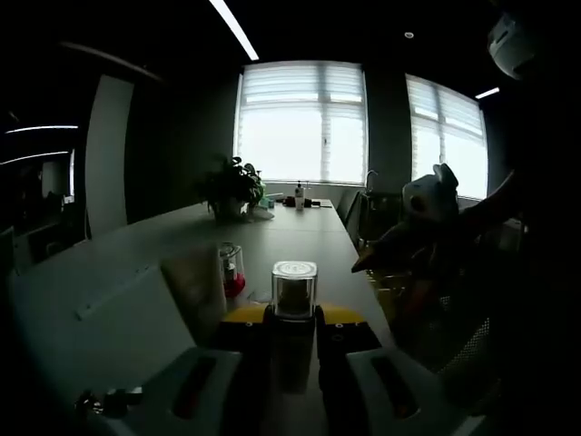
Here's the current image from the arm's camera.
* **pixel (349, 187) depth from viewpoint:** 232 cm
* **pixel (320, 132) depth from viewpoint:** 227 cm
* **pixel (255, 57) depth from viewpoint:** 176 cm
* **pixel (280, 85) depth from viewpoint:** 217 cm
